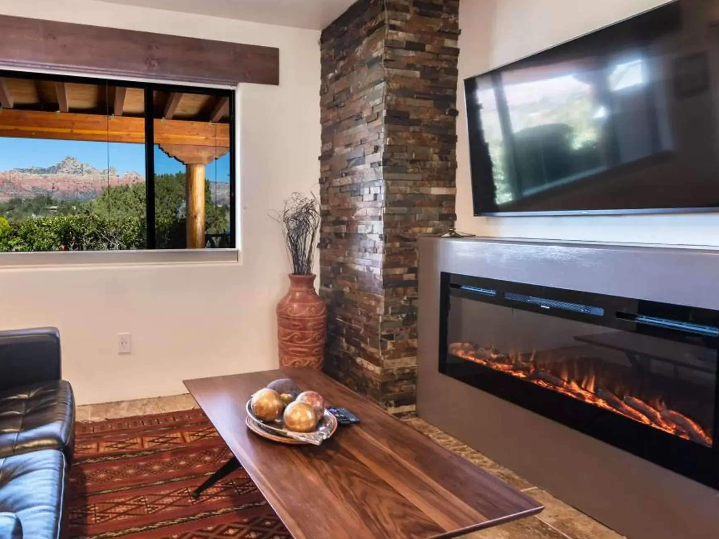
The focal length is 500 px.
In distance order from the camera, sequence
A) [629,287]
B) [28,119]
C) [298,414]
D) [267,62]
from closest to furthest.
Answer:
[298,414], [629,287], [28,119], [267,62]

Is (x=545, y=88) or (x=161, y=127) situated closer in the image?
(x=545, y=88)

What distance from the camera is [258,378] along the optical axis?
219cm

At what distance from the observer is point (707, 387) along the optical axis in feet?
6.04

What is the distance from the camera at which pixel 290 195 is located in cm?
336

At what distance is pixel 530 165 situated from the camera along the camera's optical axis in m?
2.49

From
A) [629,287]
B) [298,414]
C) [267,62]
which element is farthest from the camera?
[267,62]

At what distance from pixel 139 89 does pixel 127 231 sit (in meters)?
0.93

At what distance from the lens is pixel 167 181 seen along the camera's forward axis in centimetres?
310

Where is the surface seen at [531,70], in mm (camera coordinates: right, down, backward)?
(720, -888, -2377)

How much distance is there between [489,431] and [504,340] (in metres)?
0.44

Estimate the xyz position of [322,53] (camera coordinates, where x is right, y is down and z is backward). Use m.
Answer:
(-0.28, -1.48, -3.38)

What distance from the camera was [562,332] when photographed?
229 cm

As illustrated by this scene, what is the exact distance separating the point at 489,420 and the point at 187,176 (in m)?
2.29

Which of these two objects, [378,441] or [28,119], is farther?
[28,119]

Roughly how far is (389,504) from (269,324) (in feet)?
7.17

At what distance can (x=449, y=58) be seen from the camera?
9.75ft

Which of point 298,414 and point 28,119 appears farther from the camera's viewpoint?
point 28,119

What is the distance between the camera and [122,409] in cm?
278

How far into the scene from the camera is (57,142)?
9.02ft

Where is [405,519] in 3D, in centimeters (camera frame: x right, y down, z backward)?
(9, 59, -125)

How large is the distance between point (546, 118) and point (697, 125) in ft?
1.92

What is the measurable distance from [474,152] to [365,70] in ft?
2.59
